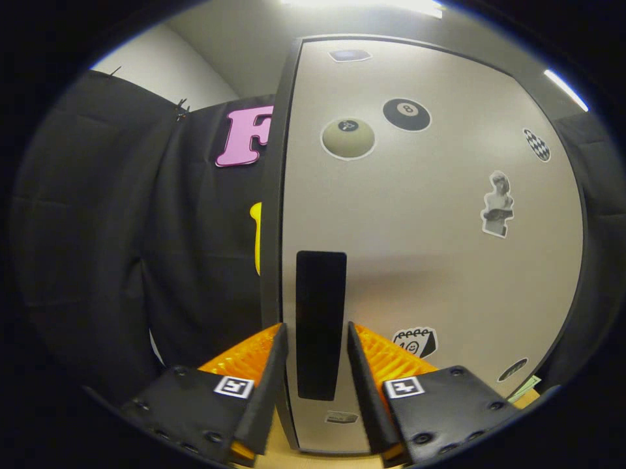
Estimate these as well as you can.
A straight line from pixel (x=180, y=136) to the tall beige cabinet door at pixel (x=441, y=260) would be 1038 mm long.
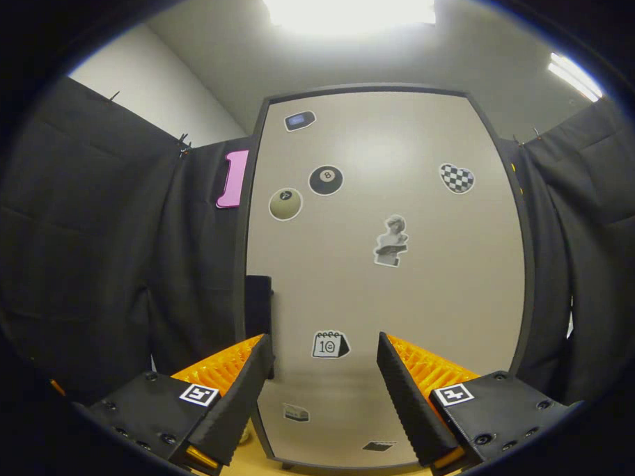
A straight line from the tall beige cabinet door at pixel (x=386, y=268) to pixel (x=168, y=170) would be 1198 mm long.
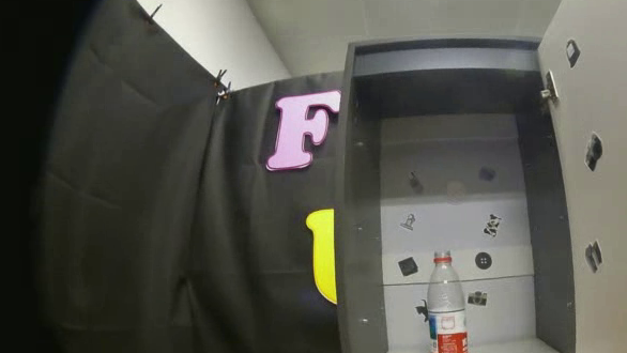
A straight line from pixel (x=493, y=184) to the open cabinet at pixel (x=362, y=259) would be 381 mm long.
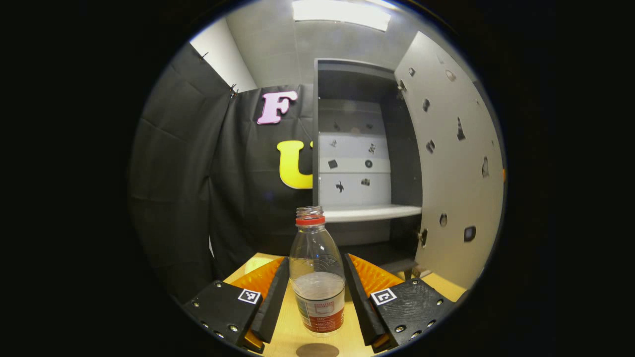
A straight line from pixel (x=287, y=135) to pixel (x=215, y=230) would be 858 mm long.
